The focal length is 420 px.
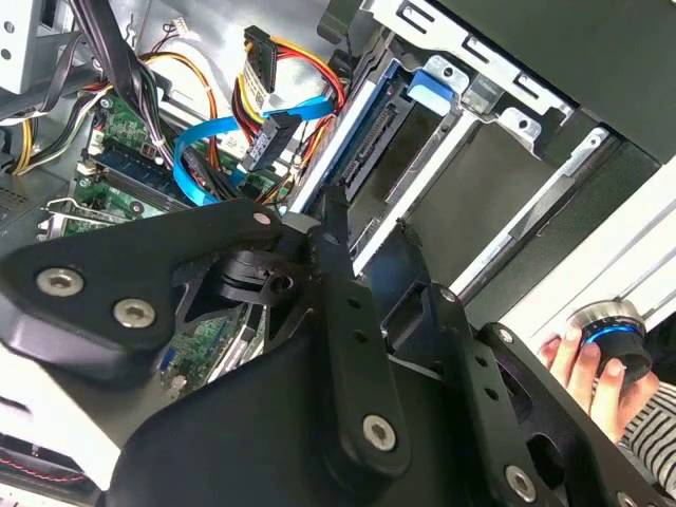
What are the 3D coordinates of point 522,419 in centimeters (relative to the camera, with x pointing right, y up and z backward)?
(4.6, -4.2, -10.3)

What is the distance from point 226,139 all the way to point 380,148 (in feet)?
0.439

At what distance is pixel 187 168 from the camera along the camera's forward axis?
0.269 meters

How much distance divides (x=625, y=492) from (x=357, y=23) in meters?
0.286

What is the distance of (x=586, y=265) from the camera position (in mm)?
380

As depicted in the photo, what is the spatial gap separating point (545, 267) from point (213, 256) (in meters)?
0.141

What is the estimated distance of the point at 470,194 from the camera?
10.30 inches

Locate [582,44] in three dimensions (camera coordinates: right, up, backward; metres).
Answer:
(0.078, 0.065, -0.131)

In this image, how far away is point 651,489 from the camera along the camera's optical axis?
3.25 inches

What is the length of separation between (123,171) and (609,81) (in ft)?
0.969

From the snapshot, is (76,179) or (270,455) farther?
(76,179)

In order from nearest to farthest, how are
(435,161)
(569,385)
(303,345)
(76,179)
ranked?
(303,345)
(435,161)
(76,179)
(569,385)

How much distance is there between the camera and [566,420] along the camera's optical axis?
0.093 metres

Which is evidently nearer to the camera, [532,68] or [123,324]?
[123,324]

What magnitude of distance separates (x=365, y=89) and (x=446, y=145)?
0.039m

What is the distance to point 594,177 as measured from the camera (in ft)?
0.503

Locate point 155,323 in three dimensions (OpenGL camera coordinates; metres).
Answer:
(-0.028, -0.011, -0.066)

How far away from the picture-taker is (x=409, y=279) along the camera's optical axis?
12.6 cm

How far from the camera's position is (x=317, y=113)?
217mm

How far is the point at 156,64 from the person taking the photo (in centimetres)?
29.5

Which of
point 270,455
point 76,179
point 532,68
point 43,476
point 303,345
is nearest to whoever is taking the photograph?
point 270,455

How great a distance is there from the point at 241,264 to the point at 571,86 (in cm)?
12.2
